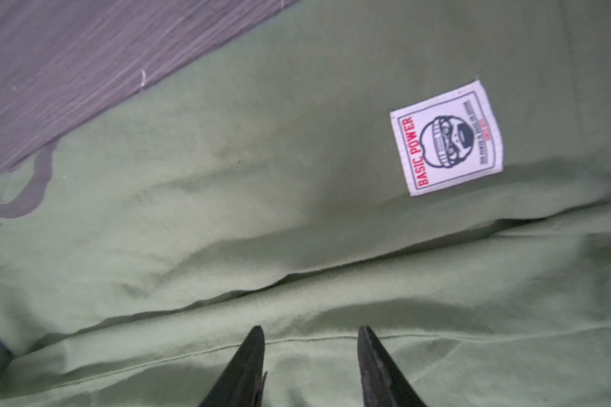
[request] What do the fingertips have to move, sideways, up/down and forward/back, to reach the small white label at (448, 138)? Give it in centimetres. Roughly is fine. Use a full sentence.
[reply] Expressed in the hand's own frame, the displacement to the small white label at (448, 138) is 7 centimeters to the right, 6 centimeters up and 5 centimeters forward.
